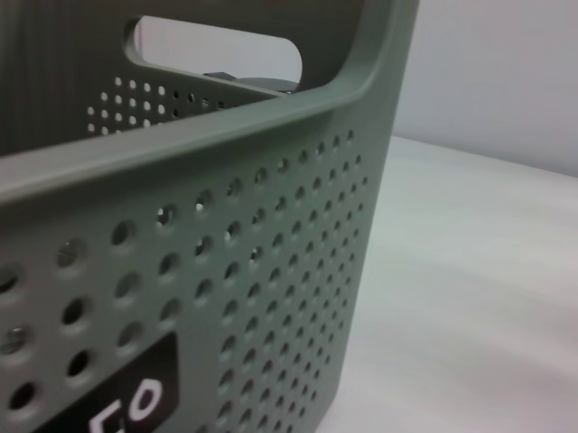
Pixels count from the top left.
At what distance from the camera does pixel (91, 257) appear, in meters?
Close to 0.088 m.

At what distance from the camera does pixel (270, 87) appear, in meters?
Estimated at 0.332 m.

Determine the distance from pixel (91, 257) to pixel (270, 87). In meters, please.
About 0.260 m apart.

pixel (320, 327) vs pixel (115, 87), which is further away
Pixel (115, 87) is further away.

